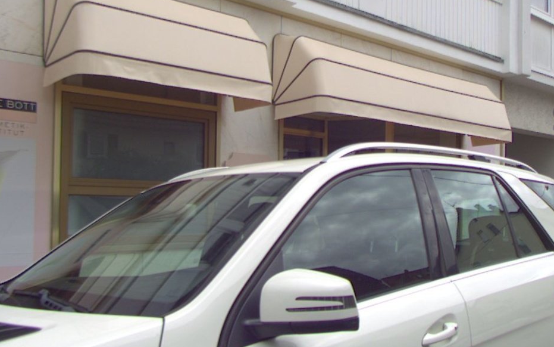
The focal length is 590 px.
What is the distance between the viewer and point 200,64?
502 centimetres

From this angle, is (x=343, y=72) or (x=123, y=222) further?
(x=343, y=72)

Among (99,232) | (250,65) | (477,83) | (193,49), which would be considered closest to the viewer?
(99,232)

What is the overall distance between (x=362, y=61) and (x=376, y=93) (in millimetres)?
410

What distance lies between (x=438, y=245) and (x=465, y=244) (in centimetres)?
15

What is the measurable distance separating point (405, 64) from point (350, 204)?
545cm

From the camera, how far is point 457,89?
7631mm

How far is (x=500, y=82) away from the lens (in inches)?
380

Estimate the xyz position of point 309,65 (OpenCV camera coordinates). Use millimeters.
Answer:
(337, -1062, 6131)

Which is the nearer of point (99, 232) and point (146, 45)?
point (99, 232)

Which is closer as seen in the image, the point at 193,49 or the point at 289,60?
the point at 193,49

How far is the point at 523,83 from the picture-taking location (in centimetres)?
1035

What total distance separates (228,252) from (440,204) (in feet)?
4.50

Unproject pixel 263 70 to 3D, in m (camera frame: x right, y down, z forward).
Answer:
(-0.12, -0.91, 5.49)

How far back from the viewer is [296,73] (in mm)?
6304

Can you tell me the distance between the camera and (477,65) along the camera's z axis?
916 cm

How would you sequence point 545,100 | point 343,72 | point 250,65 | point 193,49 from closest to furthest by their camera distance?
point 193,49 < point 250,65 < point 343,72 < point 545,100

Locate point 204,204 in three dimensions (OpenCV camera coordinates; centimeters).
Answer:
(-29, 12, 234)

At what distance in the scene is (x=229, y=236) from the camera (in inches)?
133

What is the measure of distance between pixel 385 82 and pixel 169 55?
109 inches

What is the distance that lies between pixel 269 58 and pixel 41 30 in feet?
8.05

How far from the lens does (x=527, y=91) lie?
10.4m

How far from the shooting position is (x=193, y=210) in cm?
240
